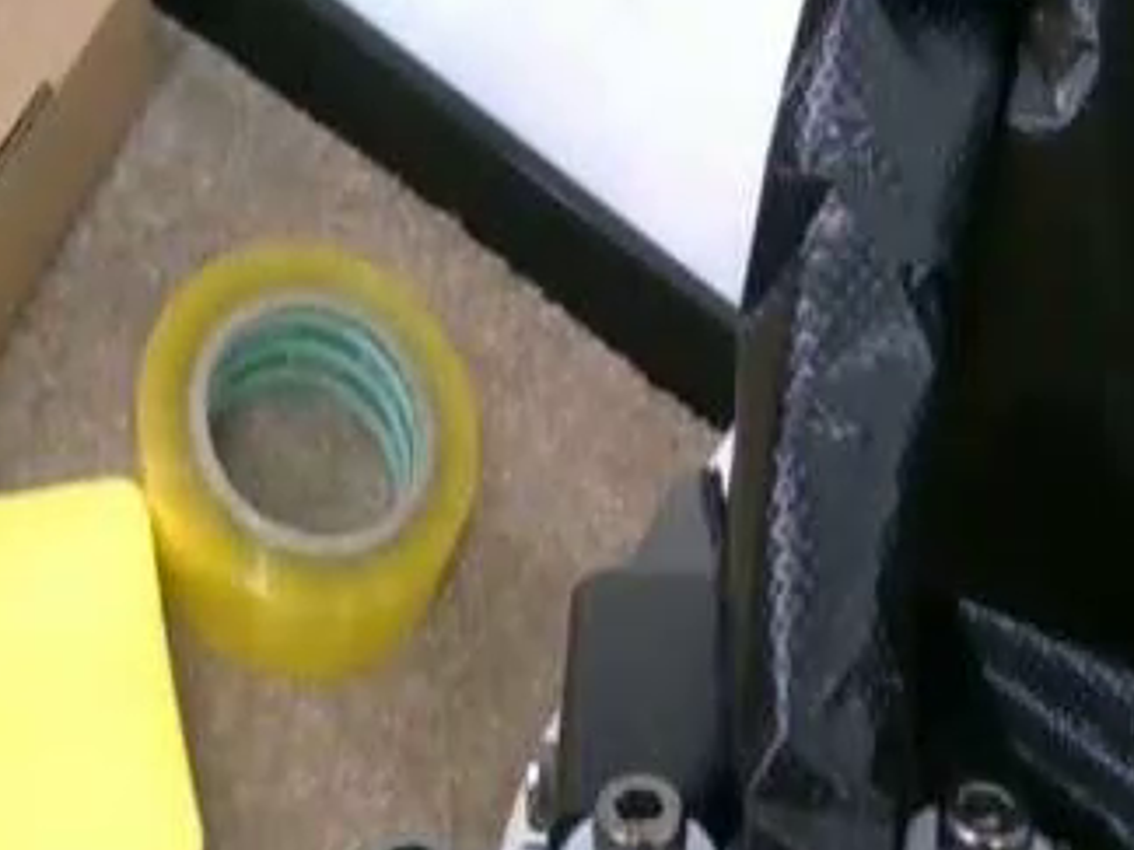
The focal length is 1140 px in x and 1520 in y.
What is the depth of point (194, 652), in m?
0.407
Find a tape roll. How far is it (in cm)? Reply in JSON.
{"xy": [274, 320], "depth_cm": 42.7}
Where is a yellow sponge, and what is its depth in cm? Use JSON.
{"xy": [64, 732], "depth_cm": 35.3}
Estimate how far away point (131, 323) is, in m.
0.443
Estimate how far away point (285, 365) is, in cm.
44.4
